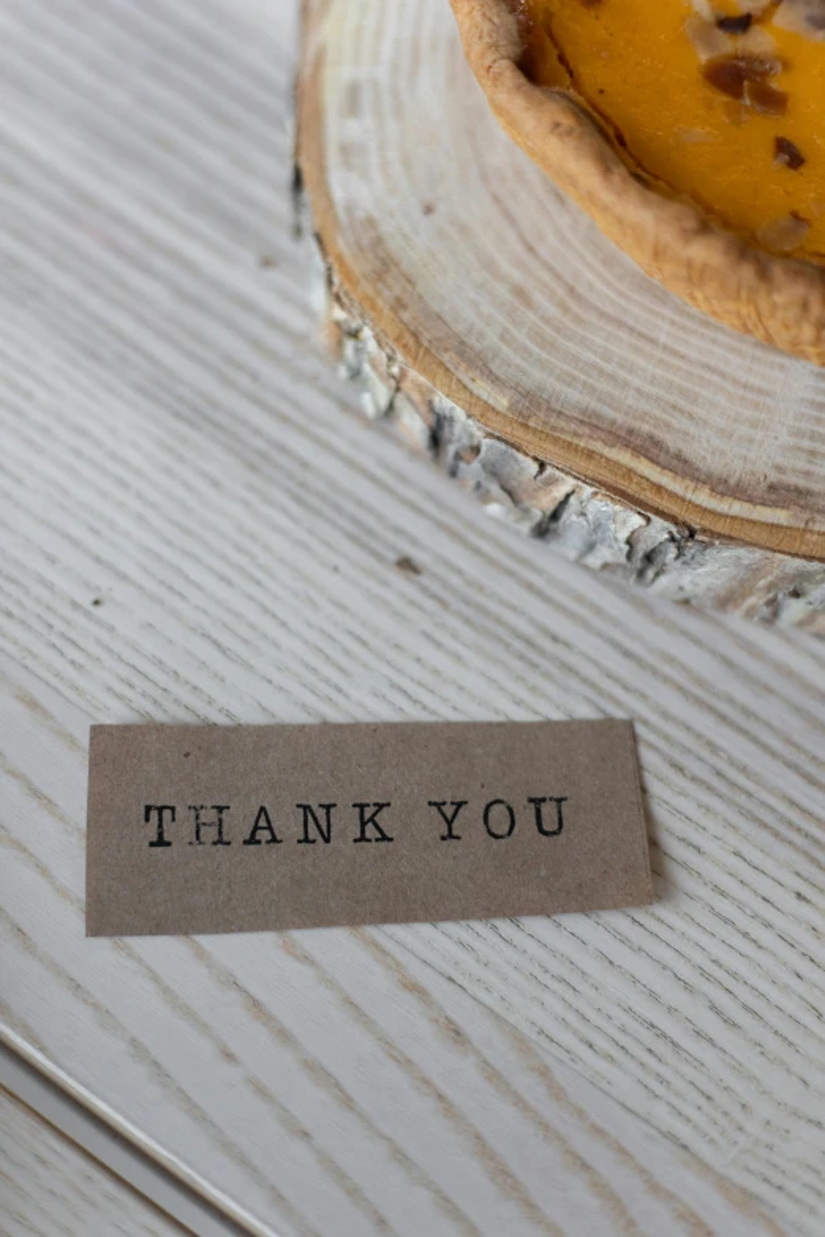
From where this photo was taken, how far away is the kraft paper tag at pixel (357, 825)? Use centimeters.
23.4 centimeters

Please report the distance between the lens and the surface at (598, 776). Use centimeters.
23.9 centimeters

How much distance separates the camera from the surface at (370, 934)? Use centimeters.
23.2 centimeters

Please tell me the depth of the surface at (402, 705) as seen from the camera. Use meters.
0.242 meters

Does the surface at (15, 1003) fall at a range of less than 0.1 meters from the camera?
no

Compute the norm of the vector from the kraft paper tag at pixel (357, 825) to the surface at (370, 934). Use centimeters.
1.4 centimeters

